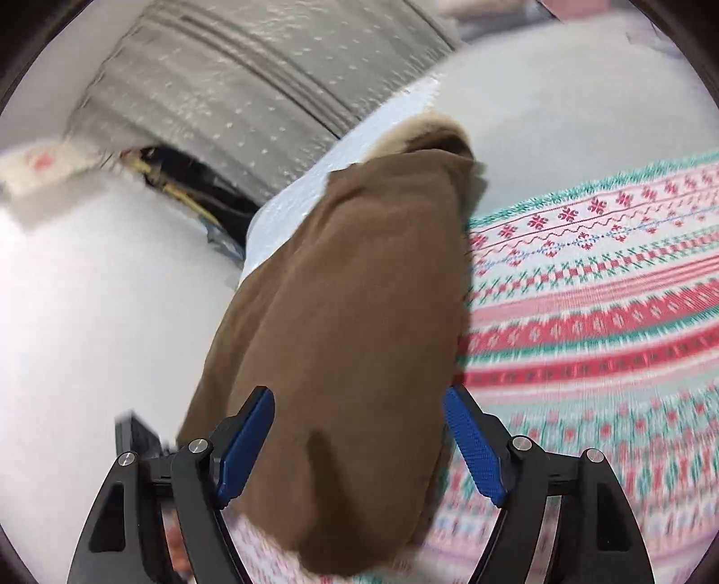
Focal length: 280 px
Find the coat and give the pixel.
x=351, y=337
